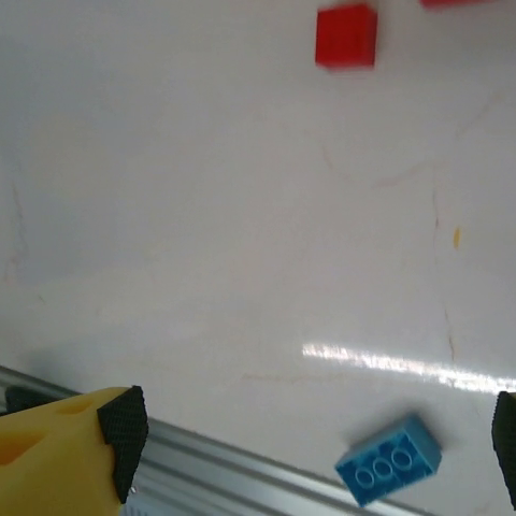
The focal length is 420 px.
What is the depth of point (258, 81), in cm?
29.9
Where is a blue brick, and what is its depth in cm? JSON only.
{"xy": [400, 456], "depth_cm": 26.6}
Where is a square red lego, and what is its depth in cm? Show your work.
Location: (345, 27)
Opposite edges: (316, 36), (375, 36)
Size in the image = 375 − 316 = 59 px
True size ≈ 3.5 cm
Distance from the camera = focal length × true size / size in the image = 420 × 3.5 / 59 = 24.9 cm
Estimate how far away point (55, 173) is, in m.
0.431
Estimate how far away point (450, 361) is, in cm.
26.0
